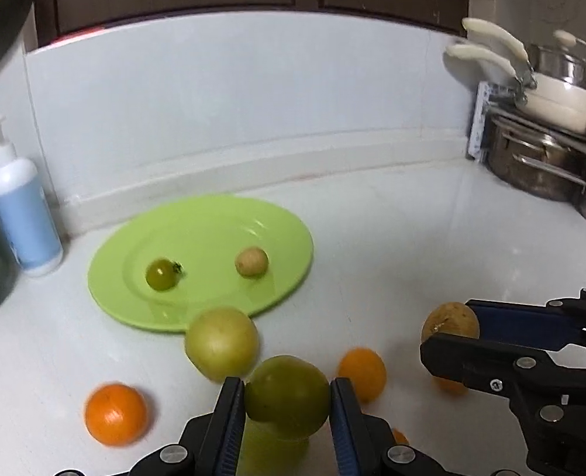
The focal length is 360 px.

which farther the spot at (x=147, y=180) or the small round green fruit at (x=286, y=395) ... the spot at (x=147, y=180)
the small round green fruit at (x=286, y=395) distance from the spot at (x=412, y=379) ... 0.16 meters
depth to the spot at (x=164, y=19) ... 0.36 meters
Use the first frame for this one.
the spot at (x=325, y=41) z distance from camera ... 0.46 meters
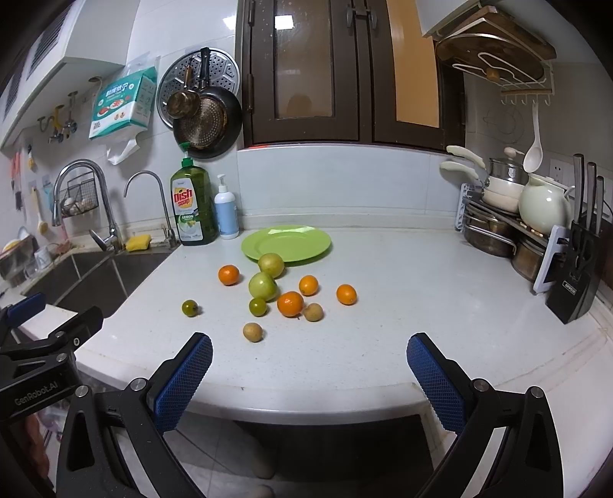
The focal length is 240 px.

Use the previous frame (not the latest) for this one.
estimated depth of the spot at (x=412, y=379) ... 0.23 meters
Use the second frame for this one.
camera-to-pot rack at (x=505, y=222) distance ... 0.47 meters
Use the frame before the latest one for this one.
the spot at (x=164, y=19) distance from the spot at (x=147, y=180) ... 0.21 meters
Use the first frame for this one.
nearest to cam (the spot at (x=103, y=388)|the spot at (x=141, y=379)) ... the spot at (x=103, y=388)
